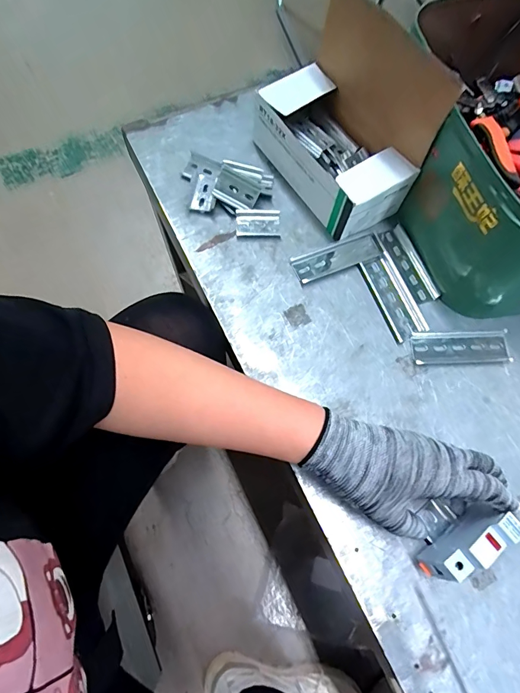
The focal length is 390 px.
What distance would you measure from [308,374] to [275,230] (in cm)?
18.0

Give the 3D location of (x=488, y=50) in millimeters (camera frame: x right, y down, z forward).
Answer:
(267, -346, 488)

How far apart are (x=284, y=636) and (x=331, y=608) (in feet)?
0.313

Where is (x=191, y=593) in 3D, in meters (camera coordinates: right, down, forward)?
(-0.123, 0.439, 0.677)

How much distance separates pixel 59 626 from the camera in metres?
0.190

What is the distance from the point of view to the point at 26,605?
17.4 cm

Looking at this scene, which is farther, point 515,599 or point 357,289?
point 357,289

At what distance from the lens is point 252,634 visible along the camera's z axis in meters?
0.666

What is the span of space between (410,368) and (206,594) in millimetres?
556

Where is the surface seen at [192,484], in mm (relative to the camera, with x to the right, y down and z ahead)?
(-134, 271, 755)

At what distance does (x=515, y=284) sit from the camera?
0.407m

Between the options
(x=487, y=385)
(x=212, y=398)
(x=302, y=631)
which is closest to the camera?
(x=212, y=398)

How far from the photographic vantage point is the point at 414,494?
30.5cm

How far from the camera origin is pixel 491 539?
302 millimetres

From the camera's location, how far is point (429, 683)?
31.1 centimetres

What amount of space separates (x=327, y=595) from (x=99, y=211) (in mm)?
1061

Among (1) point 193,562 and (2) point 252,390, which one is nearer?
(2) point 252,390

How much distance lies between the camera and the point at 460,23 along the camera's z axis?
0.453m

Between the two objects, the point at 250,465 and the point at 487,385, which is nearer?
the point at 487,385

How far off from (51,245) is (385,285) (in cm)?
100.4

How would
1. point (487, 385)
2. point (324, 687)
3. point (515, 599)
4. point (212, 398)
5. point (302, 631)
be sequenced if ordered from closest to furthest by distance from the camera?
1. point (212, 398)
2. point (515, 599)
3. point (487, 385)
4. point (324, 687)
5. point (302, 631)

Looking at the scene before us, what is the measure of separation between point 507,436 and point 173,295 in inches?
14.27

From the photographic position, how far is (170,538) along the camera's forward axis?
71.1cm
